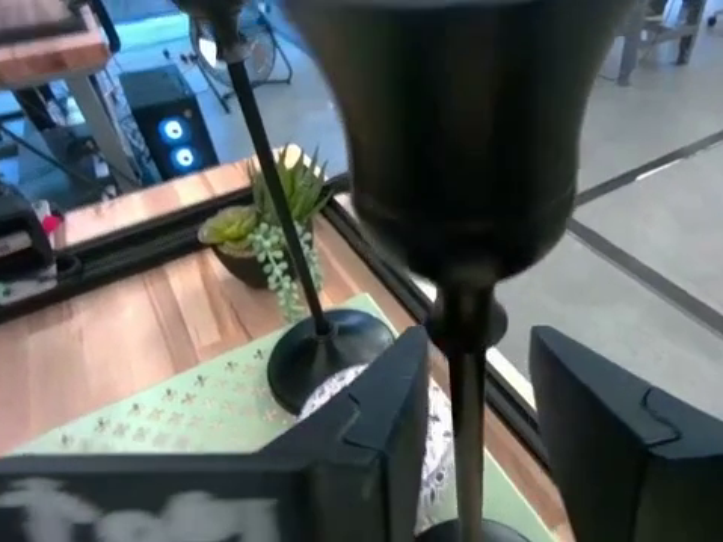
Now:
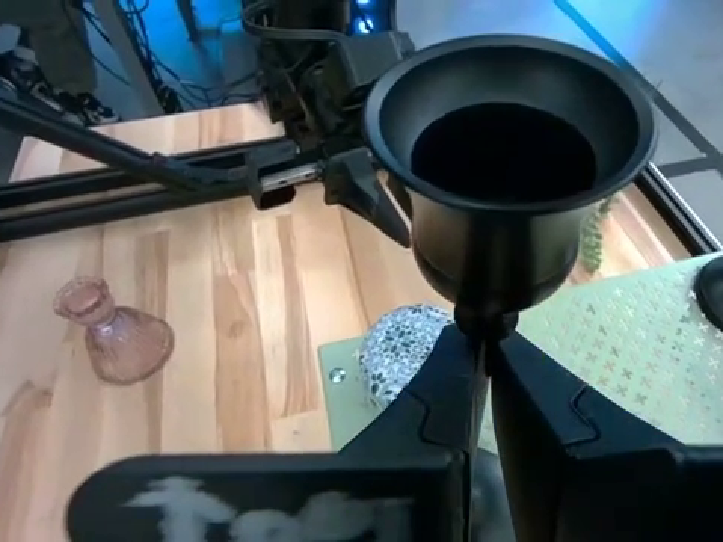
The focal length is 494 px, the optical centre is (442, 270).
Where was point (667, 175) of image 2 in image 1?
hidden
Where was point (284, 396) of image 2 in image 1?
out of view
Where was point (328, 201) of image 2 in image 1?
out of view
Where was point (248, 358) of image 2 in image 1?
out of view
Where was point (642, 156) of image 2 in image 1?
moved
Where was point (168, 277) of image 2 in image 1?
out of view
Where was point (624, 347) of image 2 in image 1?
hidden
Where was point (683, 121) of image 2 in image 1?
hidden
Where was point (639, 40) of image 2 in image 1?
hidden
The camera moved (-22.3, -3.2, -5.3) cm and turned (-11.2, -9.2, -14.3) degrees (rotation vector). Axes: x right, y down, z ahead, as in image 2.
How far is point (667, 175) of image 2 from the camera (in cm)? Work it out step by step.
Match in image 1: hidden, so can't triangulate
Depth by eye ≈ 185.4 cm
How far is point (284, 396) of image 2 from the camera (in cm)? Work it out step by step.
Match in image 1: out of view, so can't triangulate
Depth by eye ≈ 42.4 cm
